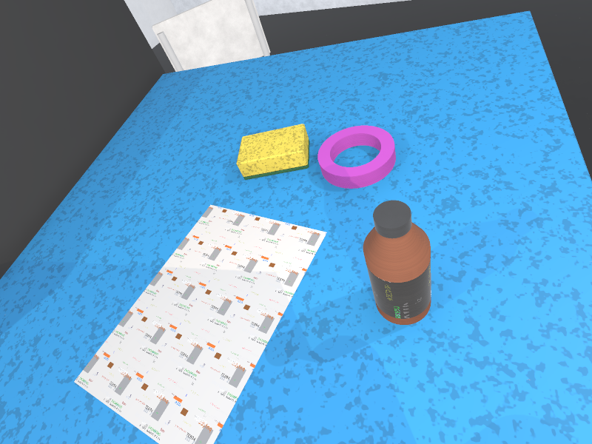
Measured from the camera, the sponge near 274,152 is 577 millimetres away.
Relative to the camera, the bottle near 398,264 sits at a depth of 310 millimetres.
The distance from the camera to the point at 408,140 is 566 millimetres.
